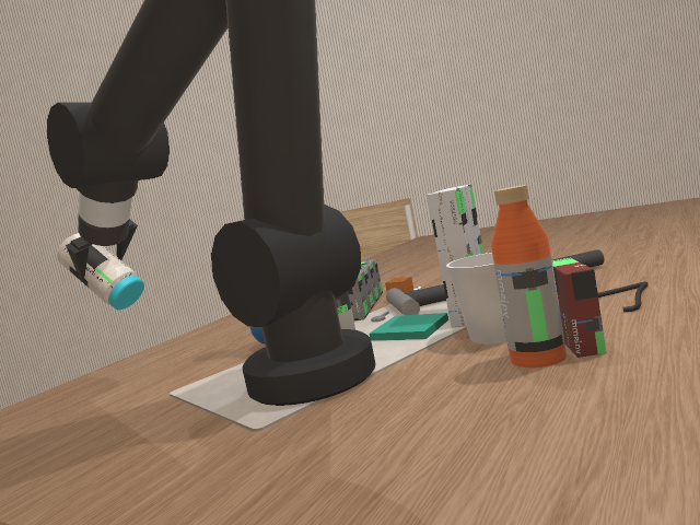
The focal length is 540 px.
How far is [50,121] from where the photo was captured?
69.6 centimetres

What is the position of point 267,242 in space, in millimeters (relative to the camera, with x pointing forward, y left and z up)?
(494, 76, 19)

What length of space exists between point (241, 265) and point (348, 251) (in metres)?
0.110

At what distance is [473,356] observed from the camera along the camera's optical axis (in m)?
0.561

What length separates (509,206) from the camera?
49.0cm

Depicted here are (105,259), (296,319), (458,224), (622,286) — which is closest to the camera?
(296,319)

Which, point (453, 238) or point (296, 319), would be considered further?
point (453, 238)

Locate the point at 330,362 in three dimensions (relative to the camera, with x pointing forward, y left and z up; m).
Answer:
(0.517, 0.018, -0.096)

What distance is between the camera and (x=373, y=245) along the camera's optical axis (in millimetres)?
2595

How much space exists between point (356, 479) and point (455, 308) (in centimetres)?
33.7

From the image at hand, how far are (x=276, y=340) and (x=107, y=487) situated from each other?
0.193 m

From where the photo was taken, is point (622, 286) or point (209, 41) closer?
point (209, 41)

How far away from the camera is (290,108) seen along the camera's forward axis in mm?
490

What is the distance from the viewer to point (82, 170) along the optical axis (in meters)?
0.666

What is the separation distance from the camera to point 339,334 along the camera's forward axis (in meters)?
0.564

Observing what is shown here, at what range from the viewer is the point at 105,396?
687 mm

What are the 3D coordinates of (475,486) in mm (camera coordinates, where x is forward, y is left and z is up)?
(330, -77, -137)

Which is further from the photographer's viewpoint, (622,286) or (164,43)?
(622,286)

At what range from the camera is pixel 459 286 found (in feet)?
1.925

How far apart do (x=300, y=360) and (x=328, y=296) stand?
0.070 metres

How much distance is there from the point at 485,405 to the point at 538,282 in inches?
4.84

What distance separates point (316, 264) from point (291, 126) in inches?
5.18

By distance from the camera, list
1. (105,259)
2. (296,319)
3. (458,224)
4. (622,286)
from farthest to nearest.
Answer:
(105,259), (622,286), (458,224), (296,319)
